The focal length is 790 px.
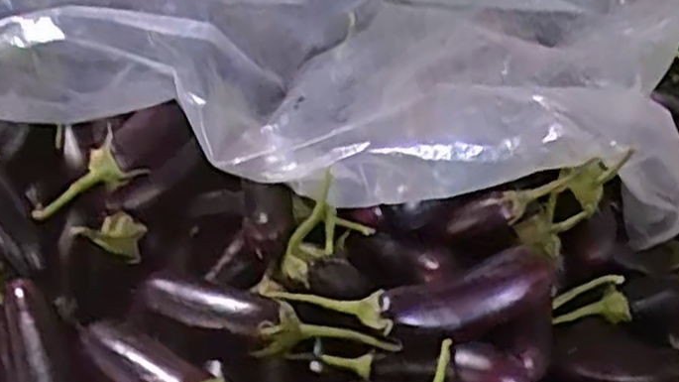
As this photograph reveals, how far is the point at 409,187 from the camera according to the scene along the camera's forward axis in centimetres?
88.2

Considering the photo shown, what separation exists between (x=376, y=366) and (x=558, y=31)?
0.729 metres

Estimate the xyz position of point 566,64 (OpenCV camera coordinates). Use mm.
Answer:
(298, -166, 1026)

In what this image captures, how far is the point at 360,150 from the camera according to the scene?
812 millimetres

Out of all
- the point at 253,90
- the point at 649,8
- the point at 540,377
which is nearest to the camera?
the point at 540,377

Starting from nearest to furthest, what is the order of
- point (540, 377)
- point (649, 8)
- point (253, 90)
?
point (540, 377), point (253, 90), point (649, 8)

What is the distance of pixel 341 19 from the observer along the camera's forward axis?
1114mm

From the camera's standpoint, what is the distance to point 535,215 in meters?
0.876

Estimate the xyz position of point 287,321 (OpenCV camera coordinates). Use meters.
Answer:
(-0.050, 0.128, 0.777)

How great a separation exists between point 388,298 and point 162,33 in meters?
0.381

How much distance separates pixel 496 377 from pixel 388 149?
0.247 meters

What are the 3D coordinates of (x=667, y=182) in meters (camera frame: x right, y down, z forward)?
(0.379, -0.010, 0.898)

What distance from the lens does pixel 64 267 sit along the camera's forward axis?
0.852m

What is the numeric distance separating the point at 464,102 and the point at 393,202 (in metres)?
0.148

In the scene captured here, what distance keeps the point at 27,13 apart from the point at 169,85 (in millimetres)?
188

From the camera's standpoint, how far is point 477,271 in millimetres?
784

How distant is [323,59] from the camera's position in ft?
3.314

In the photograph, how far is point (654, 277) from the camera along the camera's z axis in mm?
1006

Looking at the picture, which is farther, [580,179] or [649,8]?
[649,8]

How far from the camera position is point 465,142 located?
2.672ft

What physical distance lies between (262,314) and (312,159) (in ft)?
0.551

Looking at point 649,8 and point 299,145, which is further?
point 649,8

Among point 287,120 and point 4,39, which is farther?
point 287,120
